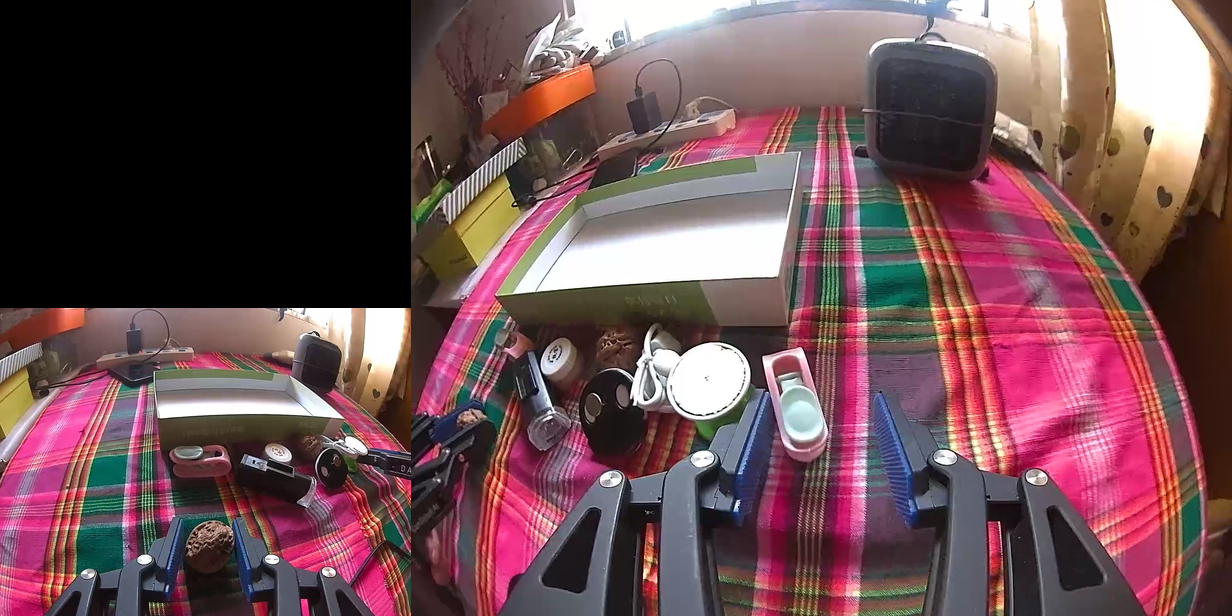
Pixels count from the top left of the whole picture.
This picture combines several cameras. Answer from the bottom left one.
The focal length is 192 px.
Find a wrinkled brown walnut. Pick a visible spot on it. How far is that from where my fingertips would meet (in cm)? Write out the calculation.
Where the fingertips would meet: pixel (206, 524), depth ~ 13.1 cm
Wrinkled brown walnut: pixel (209, 545), depth ~ 9.7 cm
Ahead = object depth - fingertip depth = 9.7 - 13.1 = -3.4 cm
Right of the fingertips ~ 0.2 cm
Down from the fingertips ~ 0.3 cm
Straight-line distance = sqrt(ahead**2 + right**2 + down**2) = sqrt((-3.4)**2 + 0.2**2 + 0.3**2) = 3.4 cm
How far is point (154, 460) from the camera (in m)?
0.172
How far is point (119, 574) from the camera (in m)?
0.070
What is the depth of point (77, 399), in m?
0.259
